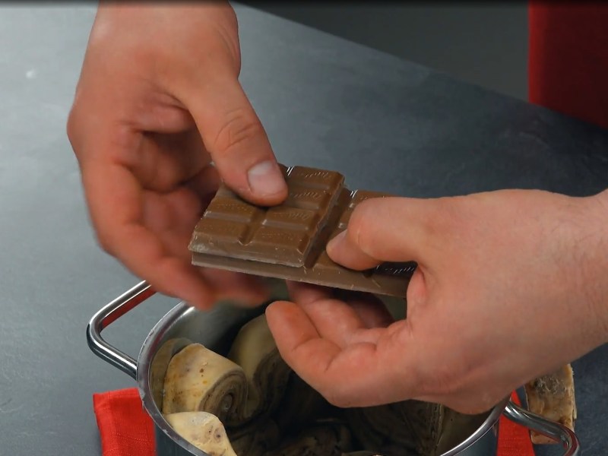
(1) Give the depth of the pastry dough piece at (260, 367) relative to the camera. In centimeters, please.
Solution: Estimated at 79.2 centimeters.
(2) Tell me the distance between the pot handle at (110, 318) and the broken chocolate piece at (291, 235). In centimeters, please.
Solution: 11.2 centimeters or so.
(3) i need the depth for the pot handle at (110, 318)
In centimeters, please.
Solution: Its depth is about 77.6 centimeters.
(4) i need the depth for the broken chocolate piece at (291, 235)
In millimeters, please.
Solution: Looks like 745 millimeters.
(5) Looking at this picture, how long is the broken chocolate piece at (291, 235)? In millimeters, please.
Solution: I'd say 115 millimeters.
